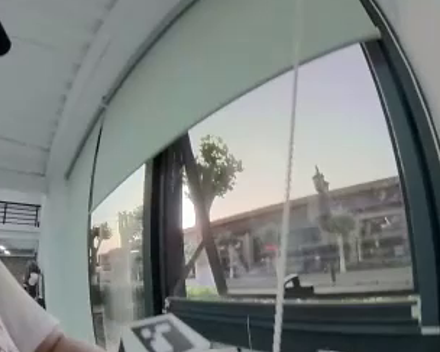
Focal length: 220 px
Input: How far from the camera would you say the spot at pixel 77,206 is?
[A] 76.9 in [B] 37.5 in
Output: A
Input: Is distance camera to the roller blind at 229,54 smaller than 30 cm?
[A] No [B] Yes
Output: A
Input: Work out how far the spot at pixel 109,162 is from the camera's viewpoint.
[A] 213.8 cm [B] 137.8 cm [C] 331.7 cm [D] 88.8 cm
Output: B
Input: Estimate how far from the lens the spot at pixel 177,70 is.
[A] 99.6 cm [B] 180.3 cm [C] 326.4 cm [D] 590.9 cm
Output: A
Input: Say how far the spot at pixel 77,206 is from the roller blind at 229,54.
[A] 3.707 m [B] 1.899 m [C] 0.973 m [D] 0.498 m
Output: B
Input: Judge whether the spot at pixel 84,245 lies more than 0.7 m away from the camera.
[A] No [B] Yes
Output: B
